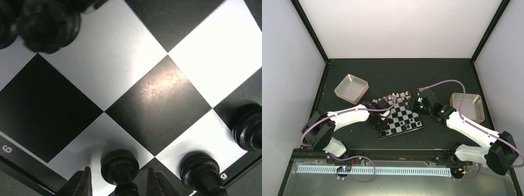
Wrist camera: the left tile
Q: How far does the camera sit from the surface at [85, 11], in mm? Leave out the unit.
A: 65
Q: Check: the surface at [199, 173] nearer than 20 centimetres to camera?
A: yes
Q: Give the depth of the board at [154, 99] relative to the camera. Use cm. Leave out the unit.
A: 9.3
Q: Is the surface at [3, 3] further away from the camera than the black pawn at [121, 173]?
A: no
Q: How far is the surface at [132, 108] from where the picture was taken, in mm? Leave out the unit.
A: 93
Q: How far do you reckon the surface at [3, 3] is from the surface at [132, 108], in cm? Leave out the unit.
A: 5.5
